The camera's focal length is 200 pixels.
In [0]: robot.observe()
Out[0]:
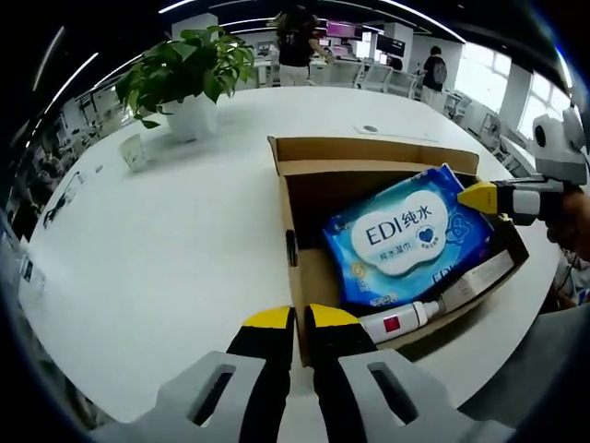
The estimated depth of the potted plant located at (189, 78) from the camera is 27.0 centimetres.
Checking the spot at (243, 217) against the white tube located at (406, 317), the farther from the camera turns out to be the spot at (243, 217).
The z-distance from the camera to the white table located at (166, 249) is 22.0 centimetres.
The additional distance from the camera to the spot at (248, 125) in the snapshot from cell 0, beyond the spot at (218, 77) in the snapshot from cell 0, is 15.7 centimetres.
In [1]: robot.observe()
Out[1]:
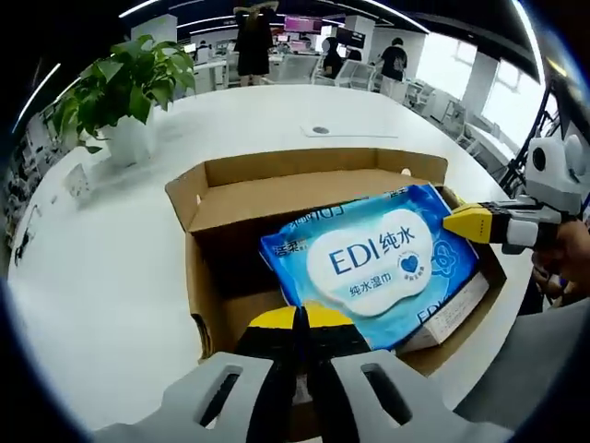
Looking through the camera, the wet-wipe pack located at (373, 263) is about 13.4 centimetres away.
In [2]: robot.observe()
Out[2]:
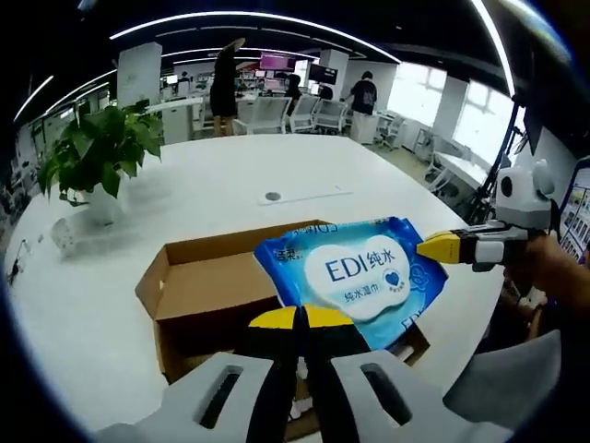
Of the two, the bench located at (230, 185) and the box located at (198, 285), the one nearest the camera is the box.
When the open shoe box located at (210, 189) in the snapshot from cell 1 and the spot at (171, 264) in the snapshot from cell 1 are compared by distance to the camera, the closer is the spot at (171, 264) in the snapshot from cell 1.
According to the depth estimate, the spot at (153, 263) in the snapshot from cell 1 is 19.3 centimetres from the camera.
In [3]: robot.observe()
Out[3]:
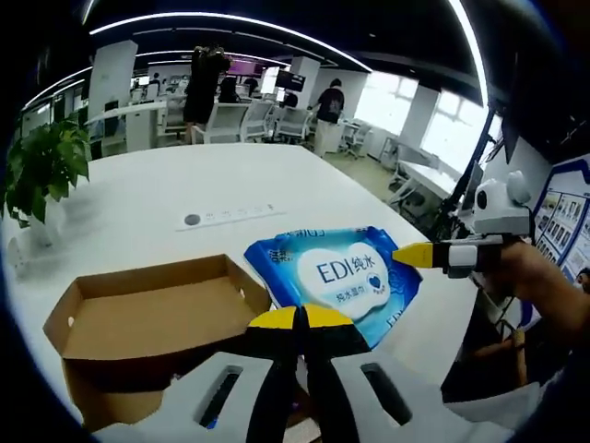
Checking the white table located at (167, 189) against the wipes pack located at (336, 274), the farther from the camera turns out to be the white table.
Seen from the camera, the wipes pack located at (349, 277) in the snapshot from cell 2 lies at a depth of 14.6 centimetres.
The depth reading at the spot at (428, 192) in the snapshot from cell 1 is 15.5 centimetres.
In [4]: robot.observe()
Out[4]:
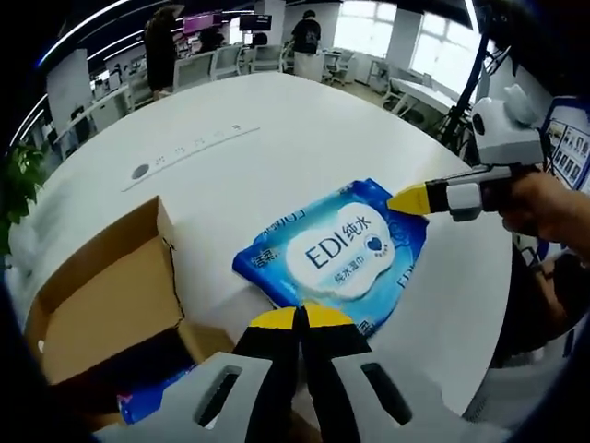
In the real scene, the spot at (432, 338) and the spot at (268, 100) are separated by 60.7 centimetres, point to point.
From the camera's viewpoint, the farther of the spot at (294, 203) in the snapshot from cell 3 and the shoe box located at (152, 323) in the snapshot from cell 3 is the spot at (294, 203) in the snapshot from cell 3.
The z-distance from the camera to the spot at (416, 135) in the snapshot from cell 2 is 419.2 centimetres.
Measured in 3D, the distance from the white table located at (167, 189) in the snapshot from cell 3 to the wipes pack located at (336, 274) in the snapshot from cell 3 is 54.4 centimetres.
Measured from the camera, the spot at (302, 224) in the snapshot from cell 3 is 49.9 centimetres away.
